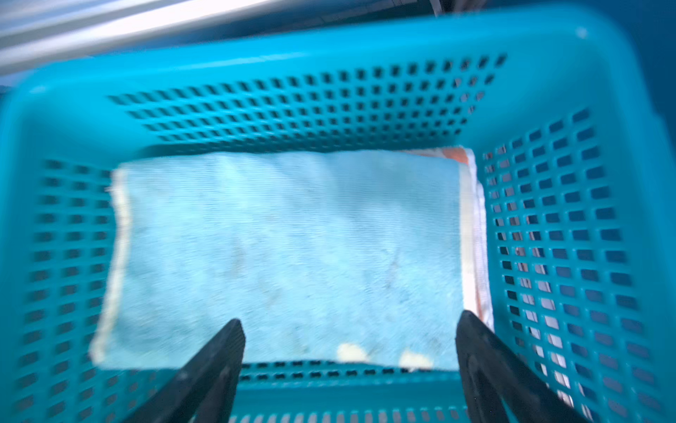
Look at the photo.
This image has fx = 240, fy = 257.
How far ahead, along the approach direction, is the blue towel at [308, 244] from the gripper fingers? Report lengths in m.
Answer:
about 0.076 m
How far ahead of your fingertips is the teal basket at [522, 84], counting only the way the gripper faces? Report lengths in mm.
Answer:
about 100 mm
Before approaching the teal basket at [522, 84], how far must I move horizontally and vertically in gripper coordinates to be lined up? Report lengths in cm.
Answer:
right 11.6 cm / up 8.0 cm
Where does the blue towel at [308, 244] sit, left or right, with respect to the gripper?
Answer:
left
